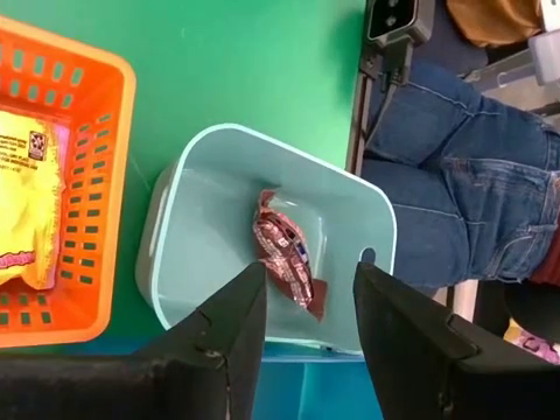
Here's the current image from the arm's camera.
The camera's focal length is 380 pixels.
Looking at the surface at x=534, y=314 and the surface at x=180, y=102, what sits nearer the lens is the surface at x=180, y=102.
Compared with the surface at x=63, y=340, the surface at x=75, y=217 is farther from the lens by 4.2 centimeters.
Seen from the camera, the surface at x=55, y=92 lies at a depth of 16.6 centimeters.
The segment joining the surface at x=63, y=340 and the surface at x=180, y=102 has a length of 15.0 centimeters.
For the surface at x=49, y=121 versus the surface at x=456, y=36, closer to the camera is the surface at x=49, y=121.
